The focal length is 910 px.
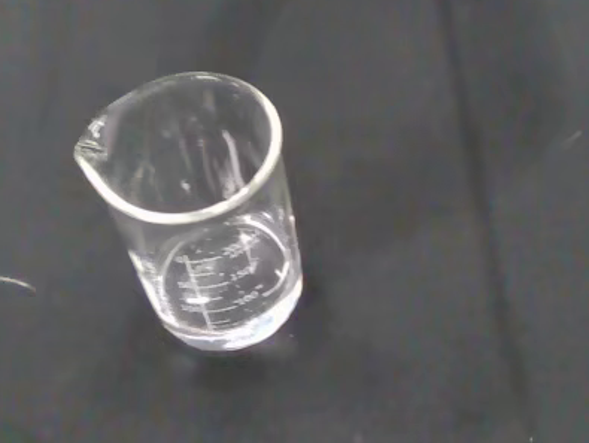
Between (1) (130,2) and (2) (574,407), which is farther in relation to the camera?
(1) (130,2)

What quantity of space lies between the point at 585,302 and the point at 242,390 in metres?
0.143

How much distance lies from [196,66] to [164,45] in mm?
26

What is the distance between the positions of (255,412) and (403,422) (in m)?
0.057

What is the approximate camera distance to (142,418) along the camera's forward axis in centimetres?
36.5

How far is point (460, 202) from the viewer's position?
41.0 cm

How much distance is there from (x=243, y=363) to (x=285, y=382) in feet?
0.064

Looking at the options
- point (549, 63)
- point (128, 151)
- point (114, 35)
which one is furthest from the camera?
point (114, 35)

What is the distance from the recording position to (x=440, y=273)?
1.277ft

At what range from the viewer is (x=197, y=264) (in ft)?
1.086

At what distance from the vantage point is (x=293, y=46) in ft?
1.581

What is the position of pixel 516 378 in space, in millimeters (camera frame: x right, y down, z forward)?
(86, 61, 358)

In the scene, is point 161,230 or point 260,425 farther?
point 260,425

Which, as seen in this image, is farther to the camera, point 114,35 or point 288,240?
point 114,35

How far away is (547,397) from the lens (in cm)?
35.2

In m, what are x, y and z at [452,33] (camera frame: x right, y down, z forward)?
(0.083, -0.099, 0.474)

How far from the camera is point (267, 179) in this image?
0.317m

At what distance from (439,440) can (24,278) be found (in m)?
0.195

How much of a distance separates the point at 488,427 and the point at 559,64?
0.648 feet

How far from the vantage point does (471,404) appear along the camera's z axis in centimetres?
35.3

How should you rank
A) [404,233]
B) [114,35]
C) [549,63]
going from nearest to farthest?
[404,233] < [549,63] < [114,35]

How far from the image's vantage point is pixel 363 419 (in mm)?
354

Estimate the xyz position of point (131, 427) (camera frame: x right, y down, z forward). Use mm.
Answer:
(-64, 81, 363)
